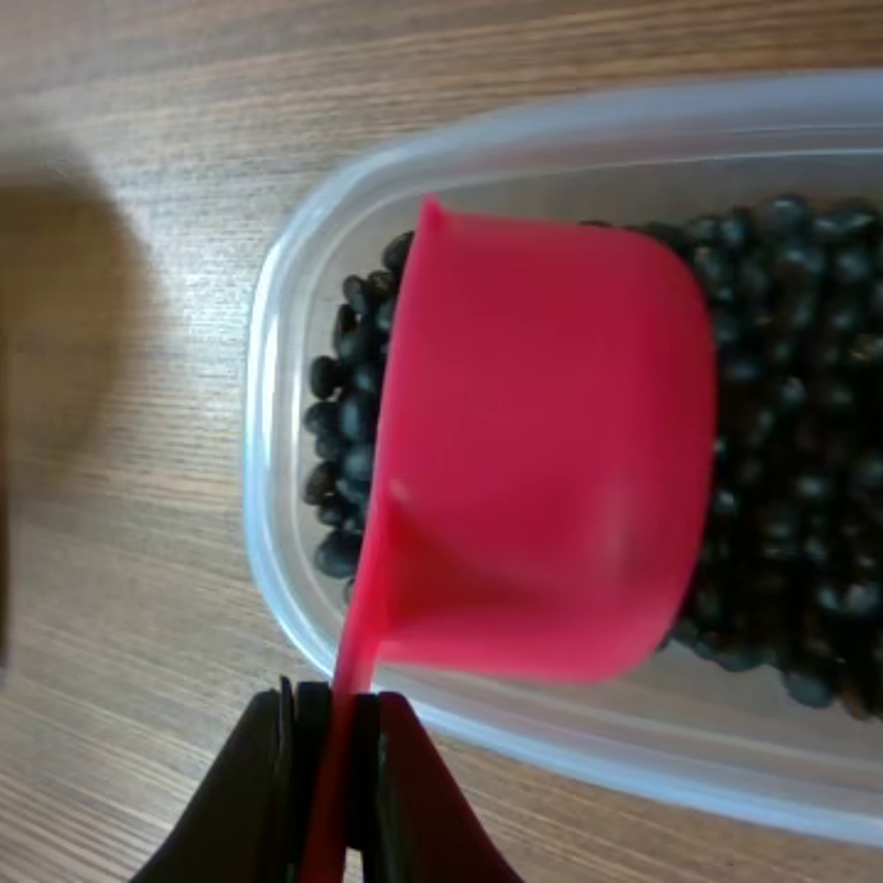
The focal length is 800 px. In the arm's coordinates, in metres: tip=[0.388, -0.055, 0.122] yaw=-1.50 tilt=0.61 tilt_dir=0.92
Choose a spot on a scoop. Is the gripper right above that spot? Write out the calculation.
Scoop: at (567, 548)
Spot straight below the gripper: (330, 732)
Error right in the image: about 0.018 m
Error up in the image: about 0.017 m
Image right, in the arm's axes = (cos(yaw), sin(yaw)) = (cos(-1.50), sin(-1.50)) = (0.071, -0.997)
Image up, in the arm's axes = (-sin(yaw), cos(yaw)) = (0.997, 0.071)
Move = error right * image right + error up * image up = 0.018 * (0.071, -0.997) + 0.017 * (0.997, 0.071) = (0.018, -0.017) m
New position = tip + move = (0.388, -0.055) + (0.018, -0.017) = (0.406, -0.072) m
Distance to move = sqrt(0.018^2 + (-0.017)^2) = 0.025 m
Lined up (within 0.02 m)? 0.025 >= 0.02, so no
